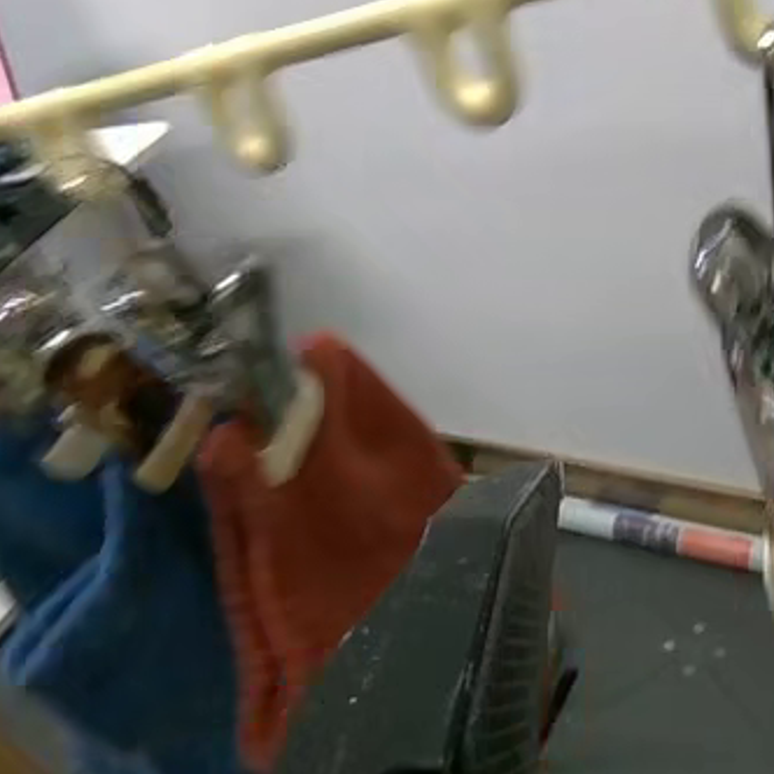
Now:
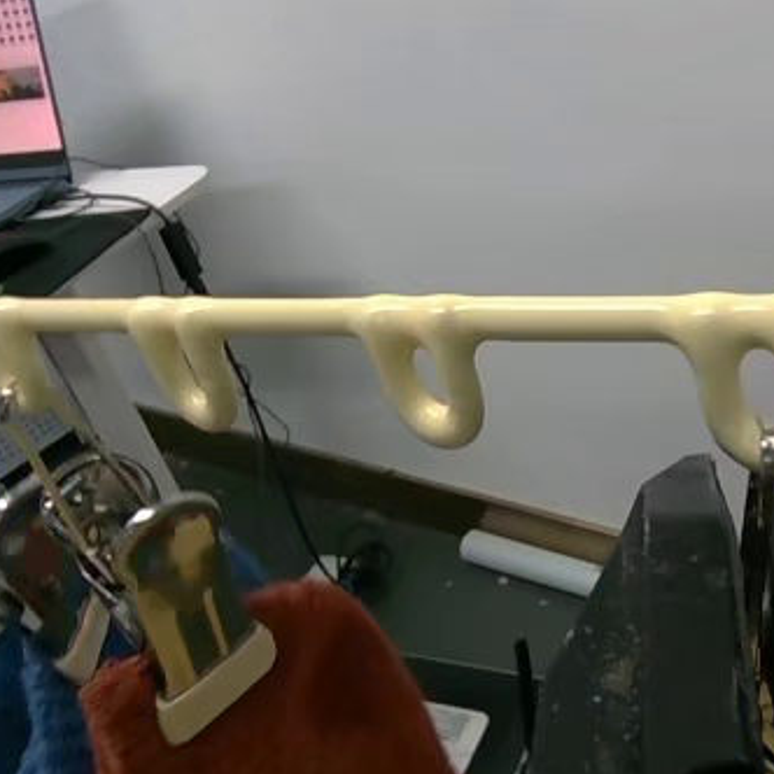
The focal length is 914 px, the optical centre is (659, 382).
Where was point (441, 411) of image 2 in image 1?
moved
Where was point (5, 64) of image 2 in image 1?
out of view
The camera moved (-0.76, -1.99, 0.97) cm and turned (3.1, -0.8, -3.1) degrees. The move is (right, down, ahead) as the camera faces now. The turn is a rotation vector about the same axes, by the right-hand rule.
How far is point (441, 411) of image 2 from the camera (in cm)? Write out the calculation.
Match in image 1: it moved, so can't triangulate
Depth ~ 11.6 cm
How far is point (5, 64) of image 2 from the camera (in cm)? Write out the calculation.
Match in image 1: out of view, so can't triangulate
Depth ~ 97.2 cm
